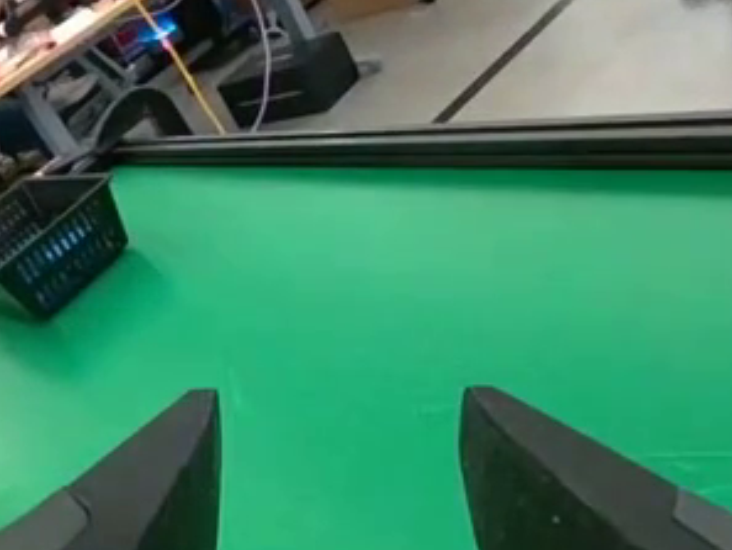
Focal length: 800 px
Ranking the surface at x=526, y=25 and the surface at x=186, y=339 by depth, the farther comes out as the surface at x=526, y=25.
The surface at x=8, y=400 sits 465 millimeters from the camera.
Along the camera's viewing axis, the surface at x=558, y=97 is 2384 millimeters out.
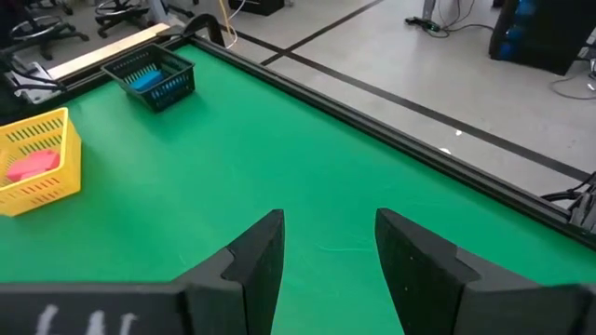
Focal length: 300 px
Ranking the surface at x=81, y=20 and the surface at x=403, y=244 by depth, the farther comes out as the surface at x=81, y=20.
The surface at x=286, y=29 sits 2640 millimeters from the camera.
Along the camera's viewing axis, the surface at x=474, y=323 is 54 millimeters out.
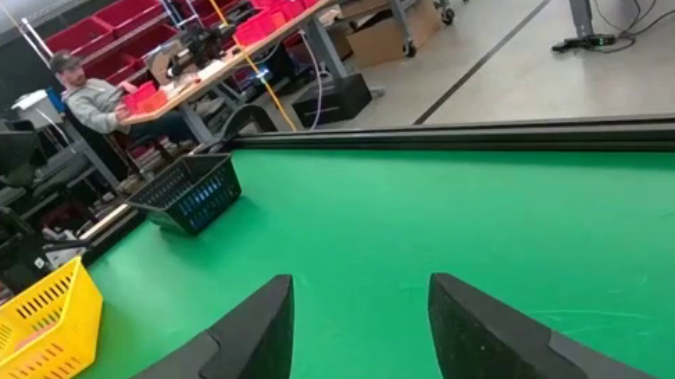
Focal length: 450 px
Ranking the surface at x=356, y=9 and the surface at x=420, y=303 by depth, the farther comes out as the surface at x=356, y=9.
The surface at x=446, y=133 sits 427 millimeters from the camera.
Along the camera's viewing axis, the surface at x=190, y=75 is 2523 millimeters out.
